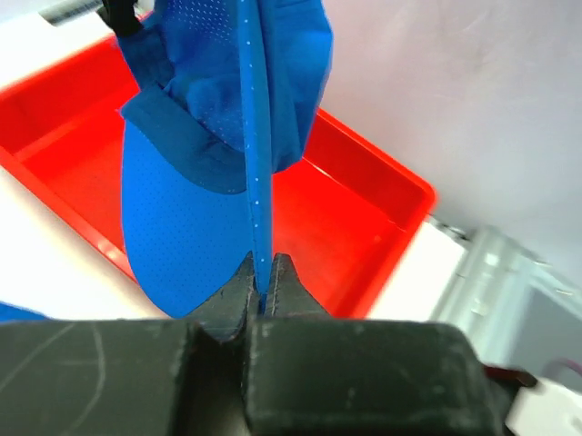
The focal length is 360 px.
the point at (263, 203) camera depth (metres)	0.110
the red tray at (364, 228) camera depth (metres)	0.468
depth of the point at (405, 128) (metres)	0.481
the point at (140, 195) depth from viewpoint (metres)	0.237
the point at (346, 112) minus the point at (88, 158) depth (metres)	0.087
